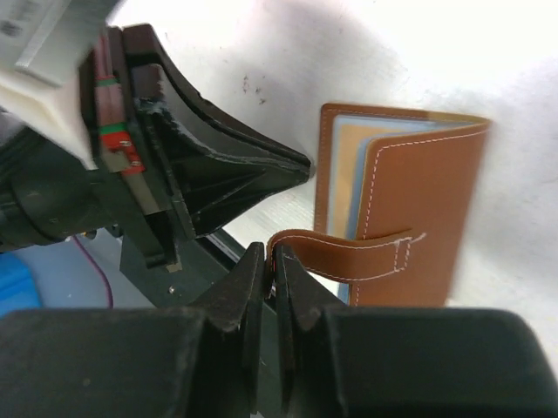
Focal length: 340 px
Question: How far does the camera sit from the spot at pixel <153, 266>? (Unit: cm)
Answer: The spot at pixel <153, 266> sits about 16.8 centimeters away.

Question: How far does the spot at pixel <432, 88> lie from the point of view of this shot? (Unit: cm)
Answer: 16.5 centimeters or so.

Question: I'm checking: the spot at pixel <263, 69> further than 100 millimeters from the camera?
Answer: Yep.

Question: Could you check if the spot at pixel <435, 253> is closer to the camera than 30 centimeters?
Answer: Yep.

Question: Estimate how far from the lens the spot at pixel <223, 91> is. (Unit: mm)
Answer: Estimated at 237 millimeters.

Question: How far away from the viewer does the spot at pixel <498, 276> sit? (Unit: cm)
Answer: 17.6 centimeters from the camera.

